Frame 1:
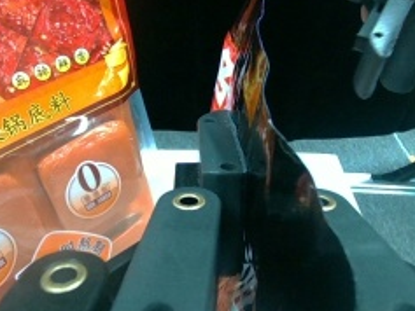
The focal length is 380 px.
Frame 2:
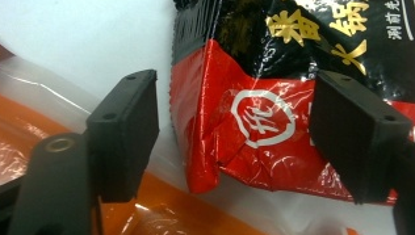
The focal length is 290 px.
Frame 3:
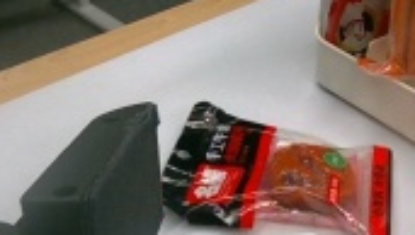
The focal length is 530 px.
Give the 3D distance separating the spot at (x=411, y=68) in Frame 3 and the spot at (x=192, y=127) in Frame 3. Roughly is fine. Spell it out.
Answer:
seven inches
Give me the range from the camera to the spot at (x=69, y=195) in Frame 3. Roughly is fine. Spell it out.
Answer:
three inches
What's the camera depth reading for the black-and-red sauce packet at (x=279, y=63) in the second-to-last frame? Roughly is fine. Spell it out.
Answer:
five inches
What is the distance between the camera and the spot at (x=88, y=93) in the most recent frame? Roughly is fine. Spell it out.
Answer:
eighteen inches
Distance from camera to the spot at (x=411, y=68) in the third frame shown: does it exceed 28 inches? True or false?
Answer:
false
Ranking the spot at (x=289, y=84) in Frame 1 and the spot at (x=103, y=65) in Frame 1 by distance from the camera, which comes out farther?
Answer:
the spot at (x=289, y=84) in Frame 1
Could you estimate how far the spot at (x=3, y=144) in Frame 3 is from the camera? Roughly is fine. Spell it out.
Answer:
sixteen inches
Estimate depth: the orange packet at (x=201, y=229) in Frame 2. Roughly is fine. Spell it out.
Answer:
four inches
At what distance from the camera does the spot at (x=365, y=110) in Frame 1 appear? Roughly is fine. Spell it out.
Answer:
forty-four inches
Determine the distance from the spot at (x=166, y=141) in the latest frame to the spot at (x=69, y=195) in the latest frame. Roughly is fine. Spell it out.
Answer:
thirteen inches
